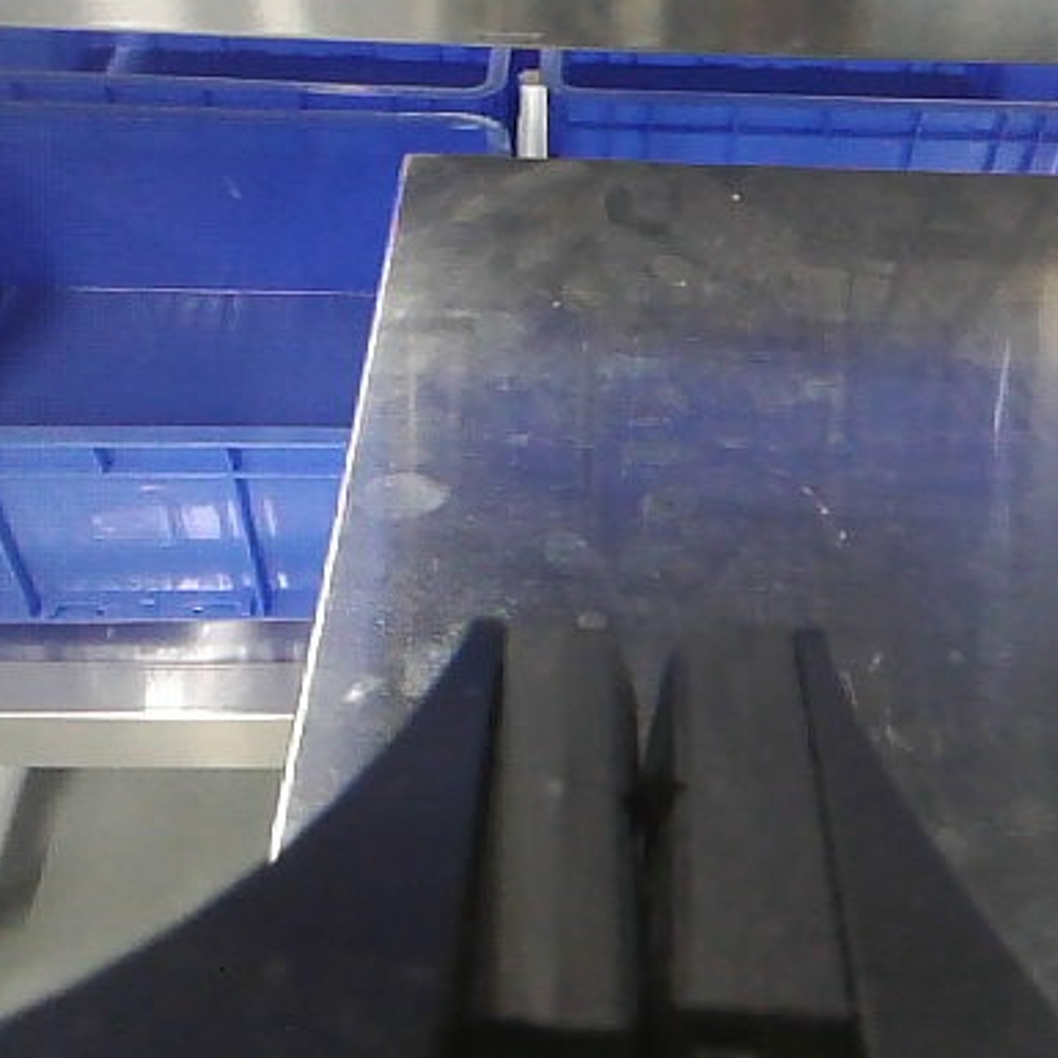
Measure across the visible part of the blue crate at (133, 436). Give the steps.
True size ≈ 34.3 cm
Edge pixels: (133, 108), (133, 619)
Apparent size = 619 − 108 = 511 px
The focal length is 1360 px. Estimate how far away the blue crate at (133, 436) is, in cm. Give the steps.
Depth = focal length × true size ÷ apparent size = 1360 × 34.3 ÷ 511 = 91.3 cm
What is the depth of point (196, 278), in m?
1.008
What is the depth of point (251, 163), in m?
0.939
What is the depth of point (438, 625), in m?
0.350
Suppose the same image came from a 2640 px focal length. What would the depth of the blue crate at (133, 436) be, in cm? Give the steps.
Depth = focal length × true size ÷ apparent size = 2640 × 34.3 ÷ 511 = 177.2 cm
